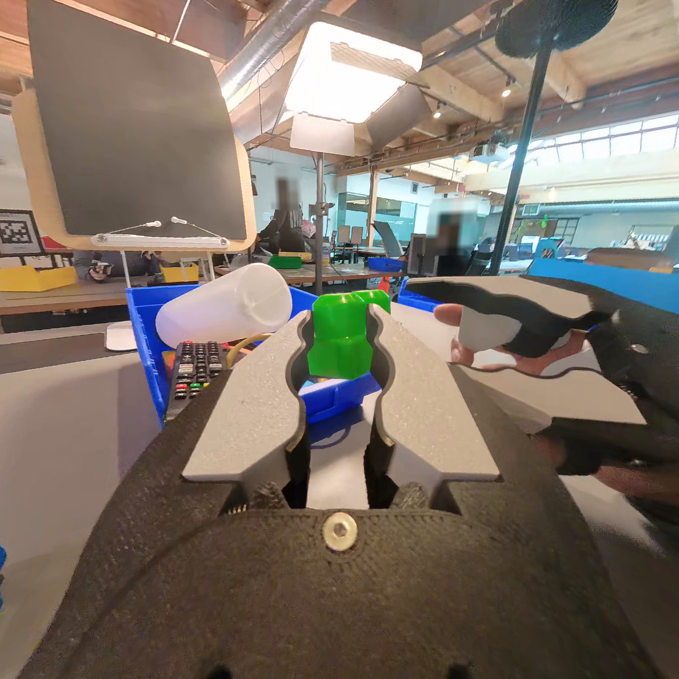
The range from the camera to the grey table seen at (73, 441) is 26 cm.
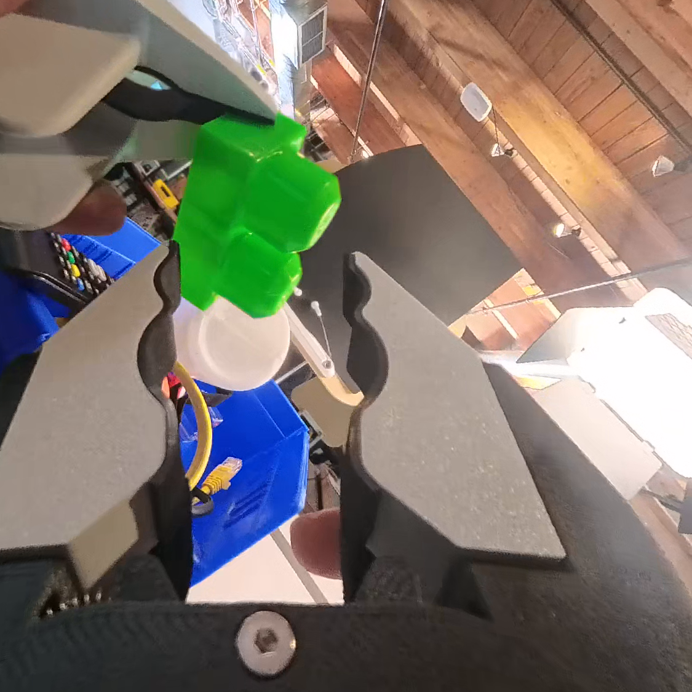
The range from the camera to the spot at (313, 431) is 212 cm.
